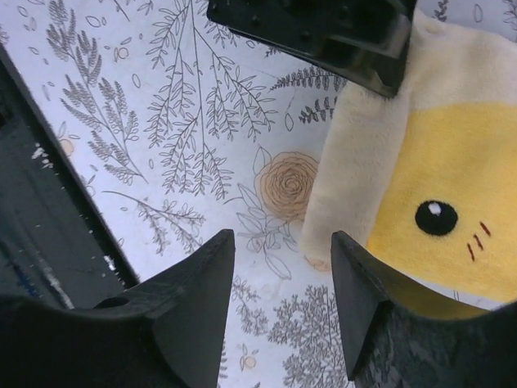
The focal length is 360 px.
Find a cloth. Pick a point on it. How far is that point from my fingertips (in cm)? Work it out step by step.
Where the fingertips would meet: at (281, 237), depth ≈ 14.9 cm
Cloth: at (472, 179), depth ≈ 17.5 cm
Ahead = object depth - fingertip depth = 17.5 - 14.9 = 2.6 cm
Right of the fingertips ≈ 9.4 cm
Down from the fingertips ≈ -2.5 cm
Total distance = sqrt(ahead^2 + right^2 + down^2) = sqrt(2.6^2 + 9.4^2 + (-2.5)^2) = 10.1 cm
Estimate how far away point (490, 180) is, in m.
0.173
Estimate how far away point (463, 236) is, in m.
0.181
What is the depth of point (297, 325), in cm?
21.7
